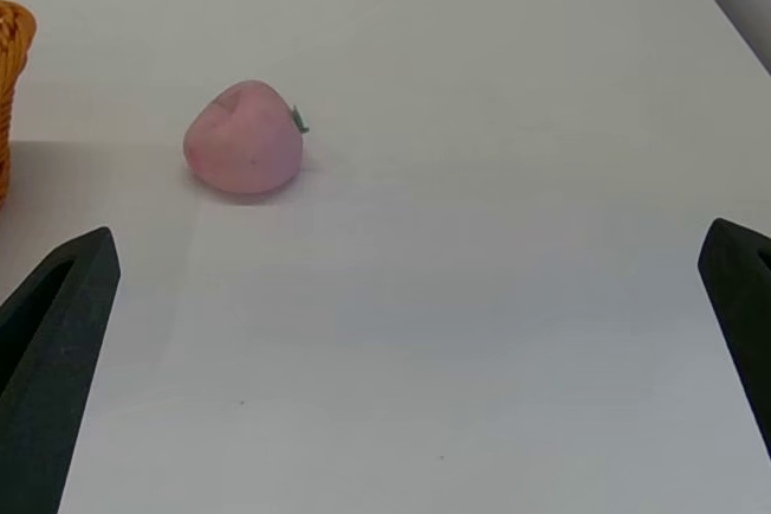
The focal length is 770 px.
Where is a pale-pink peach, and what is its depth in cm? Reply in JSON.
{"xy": [244, 141], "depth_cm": 40.6}
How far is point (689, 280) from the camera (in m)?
0.367
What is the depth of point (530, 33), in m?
0.564
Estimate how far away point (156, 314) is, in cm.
35.0
